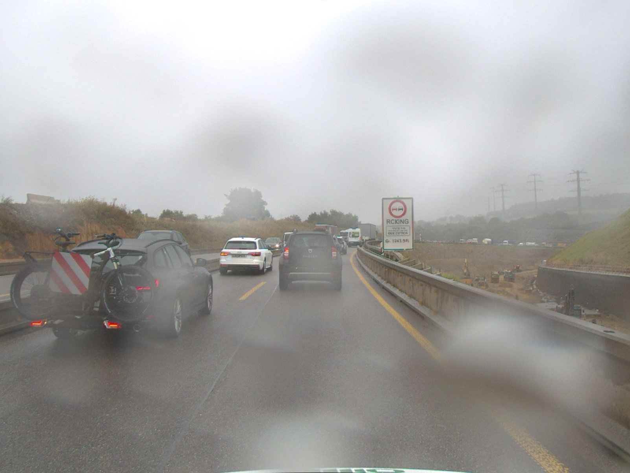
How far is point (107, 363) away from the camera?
25.5 ft

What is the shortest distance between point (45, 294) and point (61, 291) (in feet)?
0.63

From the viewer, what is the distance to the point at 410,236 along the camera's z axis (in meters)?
25.3

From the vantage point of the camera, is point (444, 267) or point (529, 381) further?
point (444, 267)

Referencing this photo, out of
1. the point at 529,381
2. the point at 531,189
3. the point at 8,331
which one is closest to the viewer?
the point at 529,381

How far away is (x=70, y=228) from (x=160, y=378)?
45597 millimetres

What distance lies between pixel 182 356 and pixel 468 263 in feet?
60.0

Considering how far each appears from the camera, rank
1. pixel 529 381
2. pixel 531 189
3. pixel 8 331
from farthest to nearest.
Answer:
1. pixel 531 189
2. pixel 8 331
3. pixel 529 381

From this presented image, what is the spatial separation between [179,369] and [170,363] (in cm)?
26

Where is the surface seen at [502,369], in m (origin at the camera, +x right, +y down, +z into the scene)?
(2.05, 1.39, 6.95)

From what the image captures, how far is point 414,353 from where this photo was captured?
24.8m

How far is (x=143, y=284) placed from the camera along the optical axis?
806 cm

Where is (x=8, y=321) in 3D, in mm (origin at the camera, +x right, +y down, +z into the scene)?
(-3611, 950, 7527)

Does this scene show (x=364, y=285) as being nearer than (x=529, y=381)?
No

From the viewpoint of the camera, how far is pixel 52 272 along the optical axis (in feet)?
25.4

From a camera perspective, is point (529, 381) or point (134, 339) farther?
point (134, 339)

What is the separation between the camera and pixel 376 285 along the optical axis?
2530cm

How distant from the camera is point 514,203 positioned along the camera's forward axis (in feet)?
79.9

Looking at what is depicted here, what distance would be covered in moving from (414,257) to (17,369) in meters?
19.2

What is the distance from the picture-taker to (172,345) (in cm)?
831

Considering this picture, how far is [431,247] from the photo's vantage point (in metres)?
25.1

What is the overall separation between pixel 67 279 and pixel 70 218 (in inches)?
1809

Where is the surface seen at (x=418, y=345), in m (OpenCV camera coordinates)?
(4.06, 4.04, 24.85)
